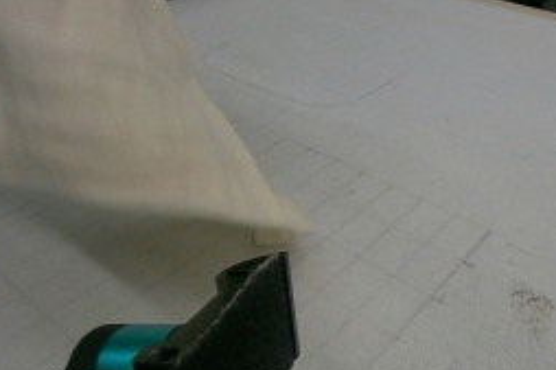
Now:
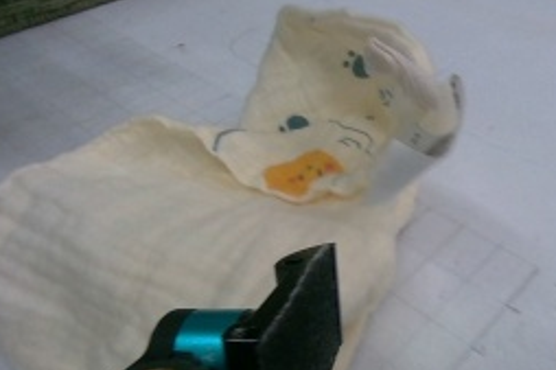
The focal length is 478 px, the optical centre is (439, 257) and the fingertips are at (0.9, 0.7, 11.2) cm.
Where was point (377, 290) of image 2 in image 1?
[344, 254]
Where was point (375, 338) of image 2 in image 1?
[343, 293]
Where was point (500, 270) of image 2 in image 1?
[456, 233]
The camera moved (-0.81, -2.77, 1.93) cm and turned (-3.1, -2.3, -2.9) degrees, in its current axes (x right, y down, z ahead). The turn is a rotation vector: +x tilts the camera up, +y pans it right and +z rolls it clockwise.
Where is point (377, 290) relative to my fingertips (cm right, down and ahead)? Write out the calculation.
In image 1: (344, 254)
Lens distortion: small
With the camera's turn undone = (344, 254) rotated by (3.1, 2.3, 2.9) degrees = (365, 224)
Shift in y = 224 - 290 = -66 px
Pixels from centre = 224 - 257 = -33 px
Depth = (focal length * move down - pixels from centre * move ahead) / shift = (478 * (-2.77) - (-33) * 1.93) / (-66) = (-1324.06 - (-63.69)) / (-66) = -1260.37 / (-66) = 19.1 cm
Right of the camera = (x - centre x) * depth / focal length = (377 - 439) * 19.1 / 478 = -2.5 cm
Down from the camera = (y - centre y) * depth / focal length = (290 - 257) * 19.1 / 478 = 1.3 cm
Offset = (right, down, depth) - fingertips = (-2.5, 1.3, 19.1) - (0.9, 0.7, 11.2) = (-3.4, 0.6, 7.9) cm
Would the fingertips close on that exact spot? no
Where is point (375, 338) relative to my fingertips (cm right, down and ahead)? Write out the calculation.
In image 1: (343, 293)
Lens distortion: small
With the camera's turn undone = (343, 293) rotated by (3.1, 2.3, 2.9) degrees = (362, 263)
Shift in y = 263 - 338 = -75 px
Pixels from centre = 263 - 257 = 6 px
Depth = (focal length * move down - pixels from centre * move ahead) / shift = (478 * (-2.77) - 6 * 1.93) / (-75) = (-1324.06 - 11.58) / (-75) = -1335.64 / (-75) = 17.8 cm
Right of the camera = (x - centre x) * depth / focal length = (375 - 439) * 17.8 / 478 = -2.4 cm
Down from the camera = (y - centre y) * depth / focal length = (338 - 257) * 17.8 / 478 = 3.0 cm
Offset = (right, down, depth) - fingertips = (-2.4, 3.0, 17.8) - (0.9, 0.7, 11.2) = (-3.3, 2.3, 6.6) cm
Would the fingertips close on that exact spot? no
